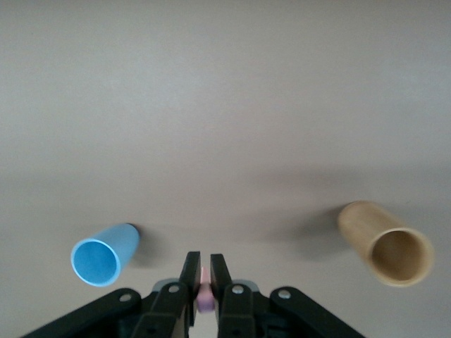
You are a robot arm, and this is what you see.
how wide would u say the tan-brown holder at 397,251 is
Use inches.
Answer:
Just about 2.7 in.
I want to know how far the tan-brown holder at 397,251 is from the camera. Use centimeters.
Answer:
Roughly 38.7 cm.
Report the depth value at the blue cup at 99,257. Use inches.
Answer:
It's roughly 18.8 in from the lens.
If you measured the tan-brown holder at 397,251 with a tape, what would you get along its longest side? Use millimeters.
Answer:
144 mm.
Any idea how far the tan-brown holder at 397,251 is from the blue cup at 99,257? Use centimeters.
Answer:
It's about 47.9 cm.
